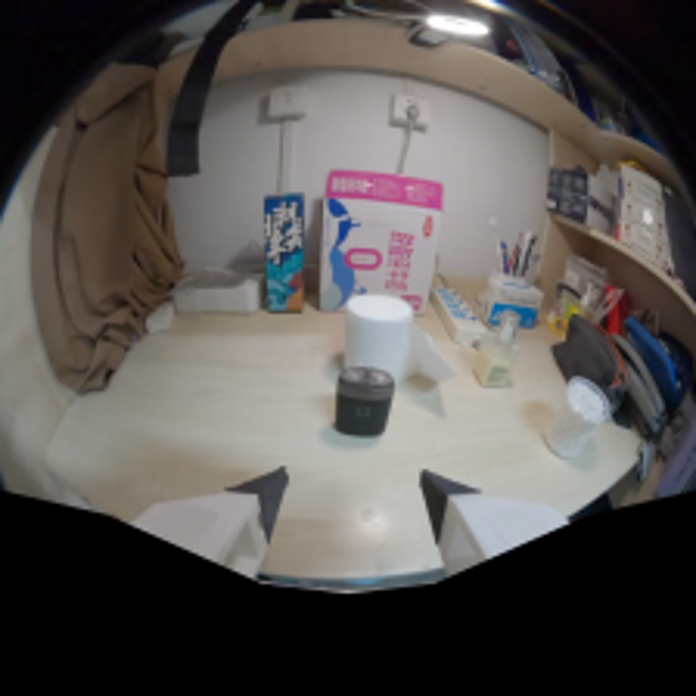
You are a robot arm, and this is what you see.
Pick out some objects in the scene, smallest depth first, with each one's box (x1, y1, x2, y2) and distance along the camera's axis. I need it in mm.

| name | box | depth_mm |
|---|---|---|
| gray cap | [339, 367, 395, 401] | 253 |
| white paper roll | [345, 295, 454, 382] | 311 |
| clear pump bottle | [472, 311, 519, 388] | 351 |
| white rectangular box | [320, 171, 444, 314] | 459 |
| white rectangular box | [174, 270, 261, 314] | 495 |
| white power strip | [432, 286, 488, 345] | 505 |
| pen holder | [482, 273, 544, 329] | 515 |

